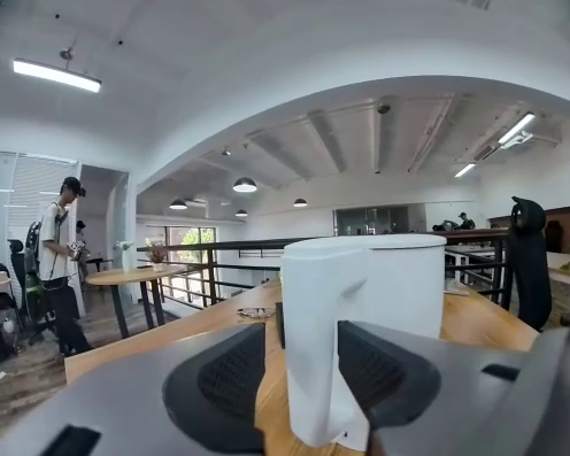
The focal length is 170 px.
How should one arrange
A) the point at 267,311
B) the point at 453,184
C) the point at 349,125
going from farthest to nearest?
the point at 453,184 > the point at 349,125 > the point at 267,311

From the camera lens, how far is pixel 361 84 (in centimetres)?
106.5

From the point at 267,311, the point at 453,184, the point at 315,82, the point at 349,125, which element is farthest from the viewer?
the point at 453,184

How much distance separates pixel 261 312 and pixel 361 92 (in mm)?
1668

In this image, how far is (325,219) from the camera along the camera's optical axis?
6.24 meters

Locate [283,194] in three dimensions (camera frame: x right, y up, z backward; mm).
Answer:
(-73, 1326, -6843)

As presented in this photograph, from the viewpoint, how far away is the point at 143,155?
279.9 centimetres

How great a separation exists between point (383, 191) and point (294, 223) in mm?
3445

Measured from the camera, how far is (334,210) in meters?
6.11

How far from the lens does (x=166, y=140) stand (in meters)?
2.32

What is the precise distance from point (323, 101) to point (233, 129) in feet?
3.04

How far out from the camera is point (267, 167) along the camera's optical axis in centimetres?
556.0

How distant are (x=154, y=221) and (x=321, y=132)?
5.73 metres

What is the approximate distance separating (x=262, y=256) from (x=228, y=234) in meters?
1.78

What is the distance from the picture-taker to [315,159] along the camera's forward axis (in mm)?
5267

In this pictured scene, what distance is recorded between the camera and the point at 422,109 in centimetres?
262.1

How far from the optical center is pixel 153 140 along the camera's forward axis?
260.3 cm

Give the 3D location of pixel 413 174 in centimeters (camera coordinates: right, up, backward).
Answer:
(444.4, 196.7, -509.6)

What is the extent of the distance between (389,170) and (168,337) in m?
6.84

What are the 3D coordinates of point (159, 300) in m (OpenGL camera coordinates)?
(-1.231, -0.681, -1.413)

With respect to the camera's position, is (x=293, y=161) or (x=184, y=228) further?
(x=184, y=228)

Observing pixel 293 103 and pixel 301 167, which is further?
pixel 301 167

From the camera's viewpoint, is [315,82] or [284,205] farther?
[284,205]
